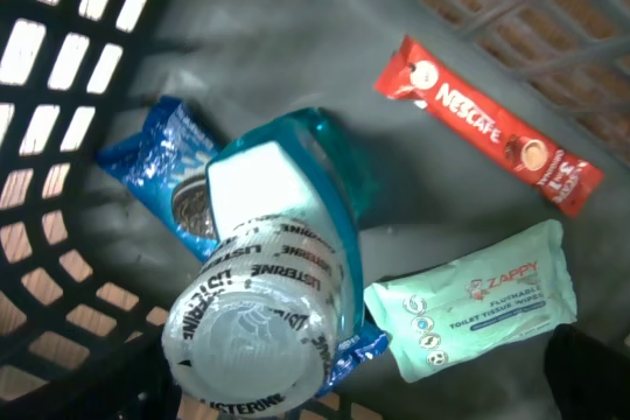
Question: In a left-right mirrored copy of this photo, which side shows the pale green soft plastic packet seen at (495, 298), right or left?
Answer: left

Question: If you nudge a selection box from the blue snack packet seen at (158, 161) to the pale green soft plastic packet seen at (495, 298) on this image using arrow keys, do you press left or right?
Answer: right

